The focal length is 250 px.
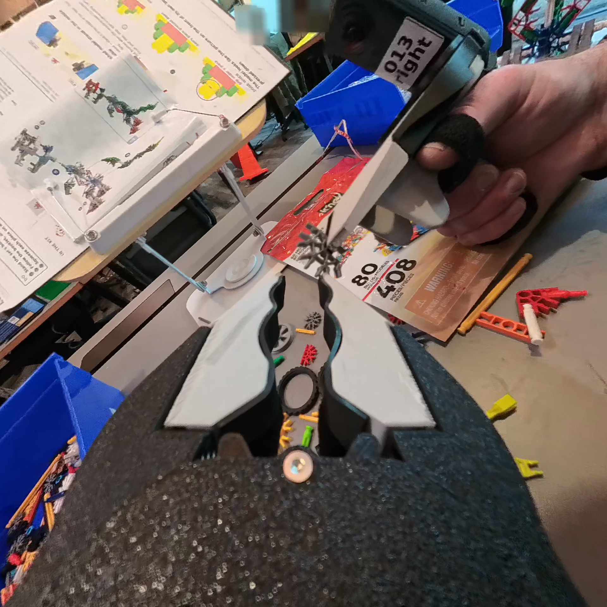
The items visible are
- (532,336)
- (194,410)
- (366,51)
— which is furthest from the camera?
(366,51)

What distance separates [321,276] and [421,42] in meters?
0.178

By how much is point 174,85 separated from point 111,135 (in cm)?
9.8

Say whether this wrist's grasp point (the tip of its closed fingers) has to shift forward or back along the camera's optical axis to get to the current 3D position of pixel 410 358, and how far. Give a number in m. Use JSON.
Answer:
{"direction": "back", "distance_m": 0.070}

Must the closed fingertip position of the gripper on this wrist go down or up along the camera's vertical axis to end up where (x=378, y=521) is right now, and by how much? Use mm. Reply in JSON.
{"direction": "down", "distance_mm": 53}

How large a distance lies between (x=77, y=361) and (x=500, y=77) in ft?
2.589

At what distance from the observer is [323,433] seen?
0.657 feet

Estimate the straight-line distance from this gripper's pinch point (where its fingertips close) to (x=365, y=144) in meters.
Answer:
0.464

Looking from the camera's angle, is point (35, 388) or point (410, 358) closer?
point (410, 358)

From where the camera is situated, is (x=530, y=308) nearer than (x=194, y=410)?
No

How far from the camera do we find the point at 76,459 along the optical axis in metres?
0.333

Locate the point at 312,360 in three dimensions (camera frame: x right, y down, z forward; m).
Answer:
(0.009, 0.057, 0.251)

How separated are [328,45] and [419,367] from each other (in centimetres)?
23.2

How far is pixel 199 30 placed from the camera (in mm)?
320

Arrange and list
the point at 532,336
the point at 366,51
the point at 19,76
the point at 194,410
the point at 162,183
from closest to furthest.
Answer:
the point at 194,410
the point at 532,336
the point at 366,51
the point at 162,183
the point at 19,76

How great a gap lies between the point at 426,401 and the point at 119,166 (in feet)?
1.226

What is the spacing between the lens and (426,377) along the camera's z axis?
7.5cm

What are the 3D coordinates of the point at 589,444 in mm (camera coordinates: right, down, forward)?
(150, 74, 133)

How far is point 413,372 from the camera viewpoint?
0.251 ft

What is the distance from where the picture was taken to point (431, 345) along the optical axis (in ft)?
0.668

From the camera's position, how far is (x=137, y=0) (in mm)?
324

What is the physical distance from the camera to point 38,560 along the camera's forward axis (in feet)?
0.142

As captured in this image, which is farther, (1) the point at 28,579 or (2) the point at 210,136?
(2) the point at 210,136

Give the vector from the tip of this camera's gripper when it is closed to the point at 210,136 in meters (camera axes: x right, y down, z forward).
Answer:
(-0.103, -0.169, 0.131)

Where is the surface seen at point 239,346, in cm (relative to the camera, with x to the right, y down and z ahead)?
(-2.2, 1.4, 8.6)

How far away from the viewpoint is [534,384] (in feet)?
0.520

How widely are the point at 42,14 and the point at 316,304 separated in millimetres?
496
